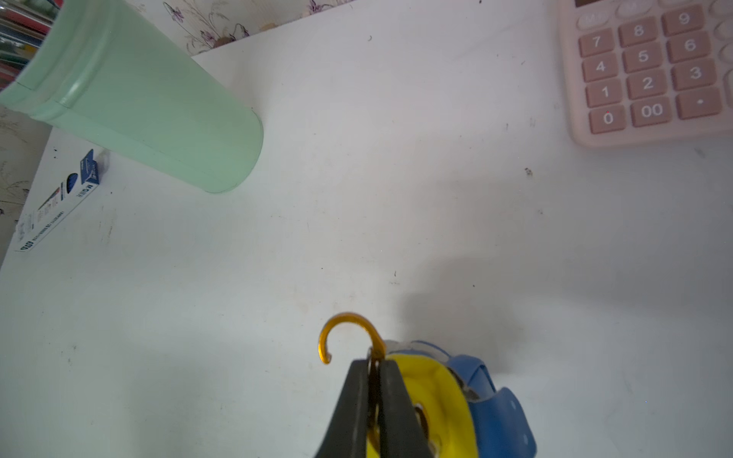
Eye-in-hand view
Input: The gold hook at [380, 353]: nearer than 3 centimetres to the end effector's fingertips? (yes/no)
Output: Yes
